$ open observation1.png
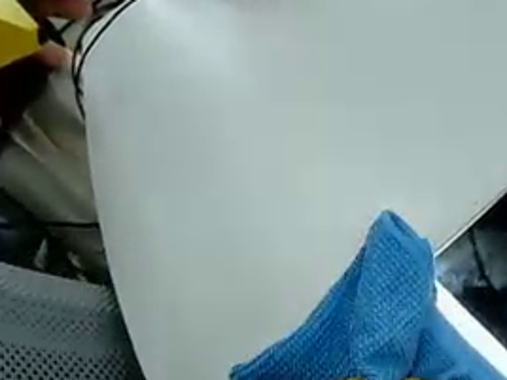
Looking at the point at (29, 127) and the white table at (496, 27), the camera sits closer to the white table at (496, 27).
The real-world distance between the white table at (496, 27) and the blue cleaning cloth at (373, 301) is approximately 0.21 m.
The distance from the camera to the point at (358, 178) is 0.18 m.
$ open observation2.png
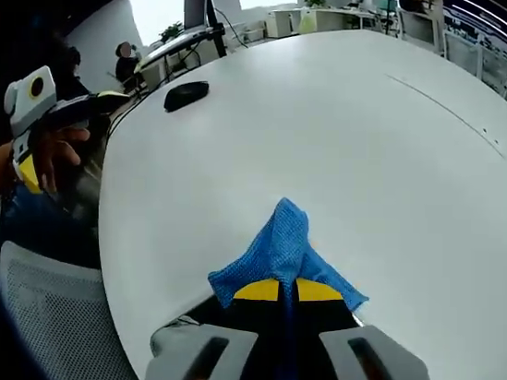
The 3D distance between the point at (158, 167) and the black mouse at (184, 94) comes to 0.18 m.
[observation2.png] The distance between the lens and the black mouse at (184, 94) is 0.33 m.
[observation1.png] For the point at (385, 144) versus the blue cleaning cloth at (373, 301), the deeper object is the point at (385, 144).
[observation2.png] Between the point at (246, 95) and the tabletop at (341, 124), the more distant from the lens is the point at (246, 95).
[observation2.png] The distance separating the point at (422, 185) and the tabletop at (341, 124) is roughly 0.12 m.
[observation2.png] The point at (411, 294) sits 0.09 m from the camera.
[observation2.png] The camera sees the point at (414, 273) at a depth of 0.10 m.
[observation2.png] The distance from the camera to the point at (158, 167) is 0.25 m.
